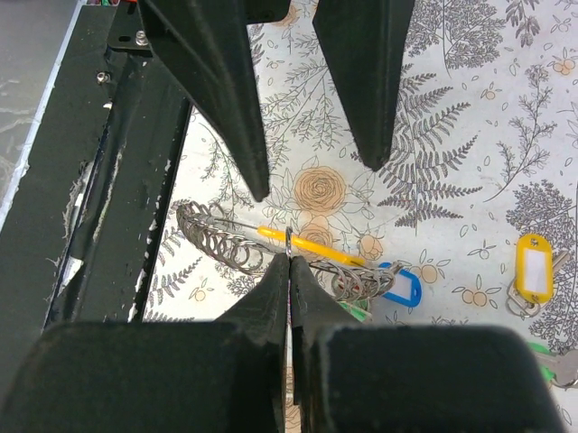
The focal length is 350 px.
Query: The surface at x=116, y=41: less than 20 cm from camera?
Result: no
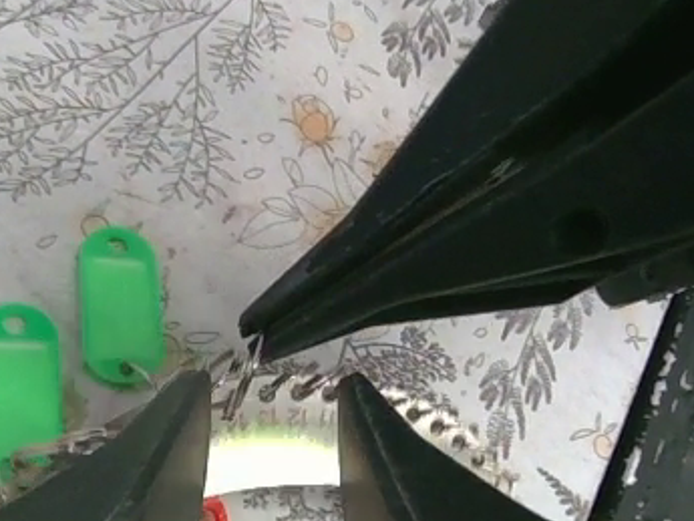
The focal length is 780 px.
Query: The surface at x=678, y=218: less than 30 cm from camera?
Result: yes
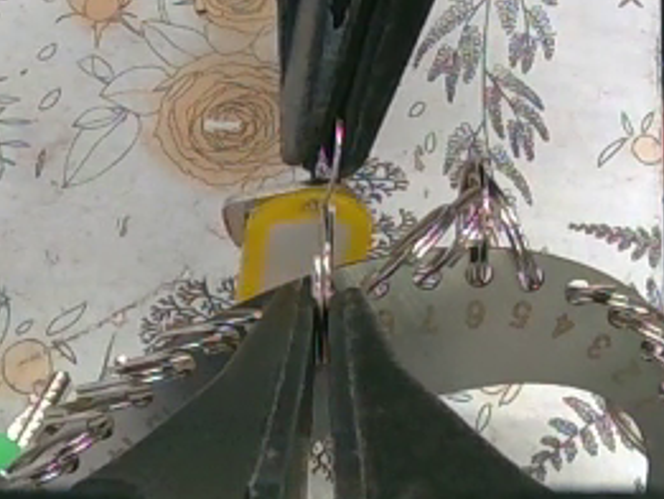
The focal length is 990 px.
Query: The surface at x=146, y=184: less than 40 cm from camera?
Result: yes
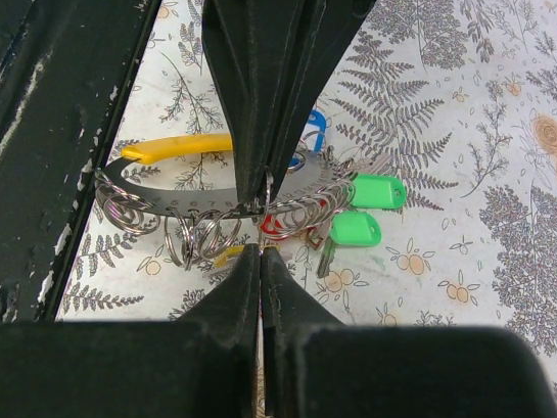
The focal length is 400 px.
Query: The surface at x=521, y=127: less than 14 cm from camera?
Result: no
